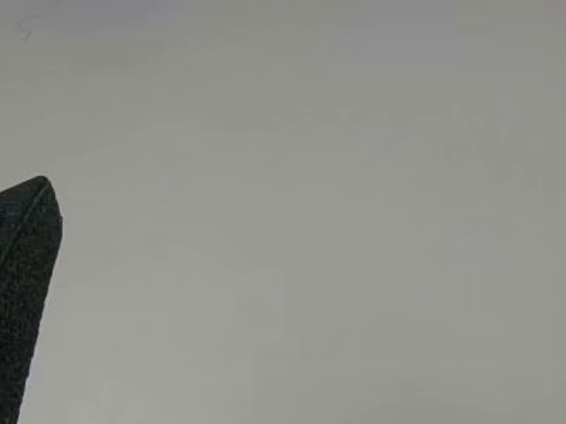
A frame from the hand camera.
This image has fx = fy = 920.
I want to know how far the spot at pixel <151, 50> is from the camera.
43.6 centimetres
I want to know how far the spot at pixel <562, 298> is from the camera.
29.0 centimetres
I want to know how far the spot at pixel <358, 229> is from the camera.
32.5 centimetres
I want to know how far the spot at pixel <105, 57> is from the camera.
43.2 centimetres
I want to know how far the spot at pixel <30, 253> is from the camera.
11.2 centimetres
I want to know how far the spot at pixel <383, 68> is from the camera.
40.6 centimetres
